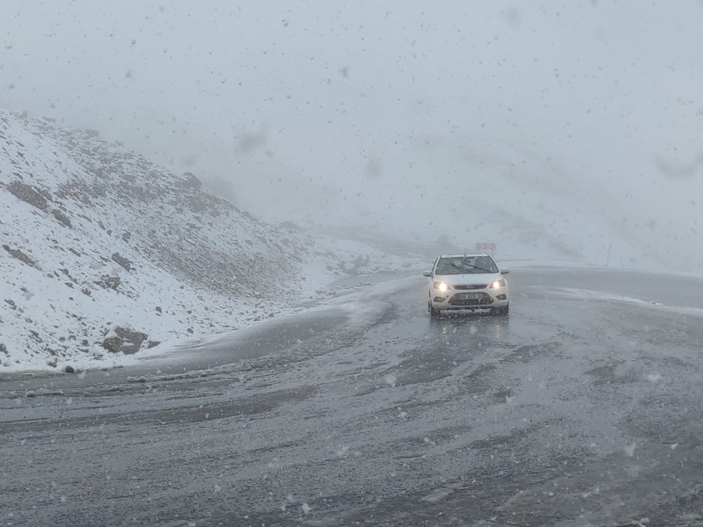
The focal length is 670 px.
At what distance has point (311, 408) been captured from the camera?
734 cm

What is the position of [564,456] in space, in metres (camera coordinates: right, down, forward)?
(1.66, 1.51, 5.22)

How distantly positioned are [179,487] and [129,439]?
164cm

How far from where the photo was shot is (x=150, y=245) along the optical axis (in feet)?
88.3

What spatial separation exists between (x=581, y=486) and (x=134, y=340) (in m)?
11.2

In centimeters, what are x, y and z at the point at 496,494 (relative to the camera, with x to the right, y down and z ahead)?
(96, 152, 442)

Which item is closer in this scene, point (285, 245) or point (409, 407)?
point (409, 407)

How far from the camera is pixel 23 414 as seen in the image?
7304mm

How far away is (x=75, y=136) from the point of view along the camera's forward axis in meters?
37.4

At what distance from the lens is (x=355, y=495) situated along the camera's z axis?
448cm

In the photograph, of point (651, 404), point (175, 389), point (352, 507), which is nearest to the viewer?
point (352, 507)

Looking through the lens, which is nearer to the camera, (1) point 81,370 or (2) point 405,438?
(2) point 405,438

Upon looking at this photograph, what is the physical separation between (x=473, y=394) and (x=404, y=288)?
72.8 ft

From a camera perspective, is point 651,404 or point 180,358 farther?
point 180,358

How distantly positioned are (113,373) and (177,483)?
6.14 metres

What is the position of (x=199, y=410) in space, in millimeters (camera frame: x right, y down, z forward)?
(-1653, 1604, 7383)

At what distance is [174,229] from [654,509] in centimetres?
2847

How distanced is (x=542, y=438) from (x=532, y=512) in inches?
68.5

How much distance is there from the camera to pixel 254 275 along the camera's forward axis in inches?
1255

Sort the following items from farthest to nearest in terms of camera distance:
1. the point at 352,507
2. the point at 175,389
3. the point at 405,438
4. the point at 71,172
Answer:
the point at 71,172
the point at 175,389
the point at 405,438
the point at 352,507

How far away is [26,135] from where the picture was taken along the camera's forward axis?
93.8 feet

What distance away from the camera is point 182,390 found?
344 inches

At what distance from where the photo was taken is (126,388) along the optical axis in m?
8.94
